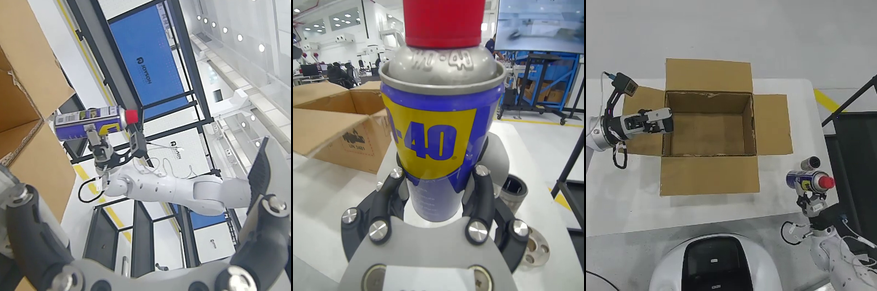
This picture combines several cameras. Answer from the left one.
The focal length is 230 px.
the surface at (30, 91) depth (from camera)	0.36 metres
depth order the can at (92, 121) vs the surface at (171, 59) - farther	the surface at (171, 59)
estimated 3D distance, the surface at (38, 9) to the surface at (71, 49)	0.52 metres
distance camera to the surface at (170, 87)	3.20 metres
